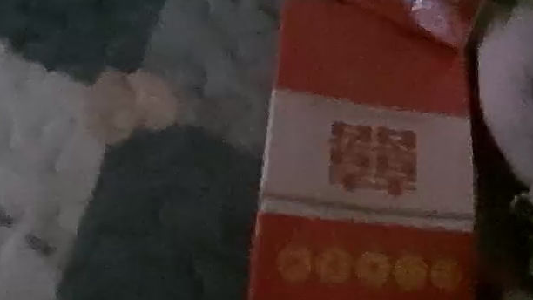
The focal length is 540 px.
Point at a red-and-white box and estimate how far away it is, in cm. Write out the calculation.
Pixel: (367, 199)
Edge pixels: (264, 159), (473, 175)
Span in the image = √((473 − 264)² + (175 − 159)²) = 210 px
Real span ≈ 5.6 cm
Depth = focal length × real span / span in the image = 540 × 5.6 / 210 = 14.4 cm
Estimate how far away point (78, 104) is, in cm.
16.6
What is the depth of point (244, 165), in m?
0.163
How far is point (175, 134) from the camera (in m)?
0.165
